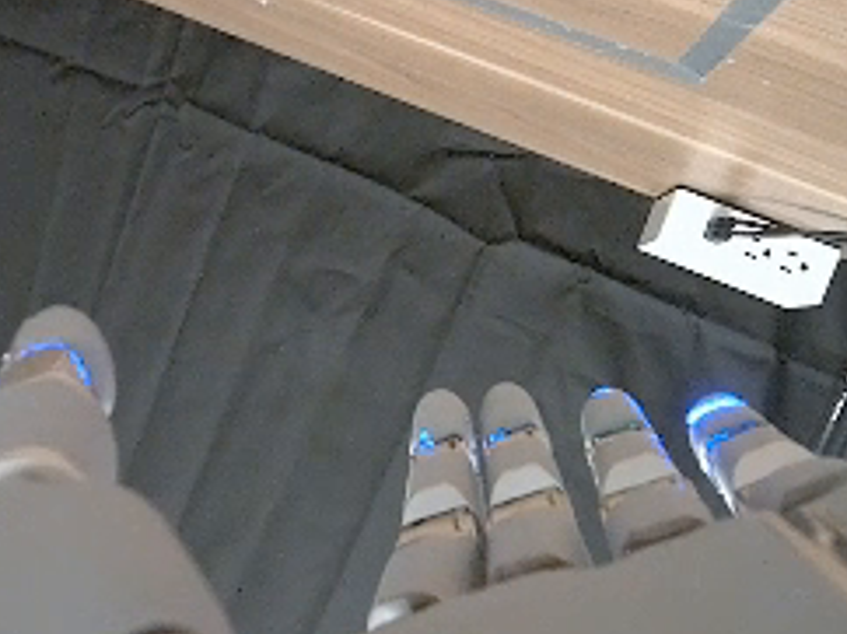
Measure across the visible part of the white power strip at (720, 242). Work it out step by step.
Actual span ≈ 15.1 cm
Edges: (653, 216), (829, 285)
Span in the image = sqrt((829 - 653)^2 + (285 - 216)^2) = 189 px
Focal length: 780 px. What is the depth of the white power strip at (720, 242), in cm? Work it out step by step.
Distance = focal length * actual span / span in the image = 780 * 15.1 / 189 = 62.3 cm
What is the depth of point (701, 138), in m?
0.542
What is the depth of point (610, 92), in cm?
52.9
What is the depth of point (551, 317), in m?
0.810
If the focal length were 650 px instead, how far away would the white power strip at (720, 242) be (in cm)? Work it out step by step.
Distance = focal length * actual span / span in the image = 650 * 15.1 / 189 = 51.9 cm
